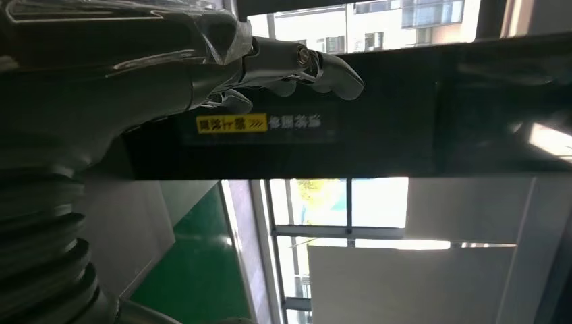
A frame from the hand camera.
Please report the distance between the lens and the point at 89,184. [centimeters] around 37.9 cm
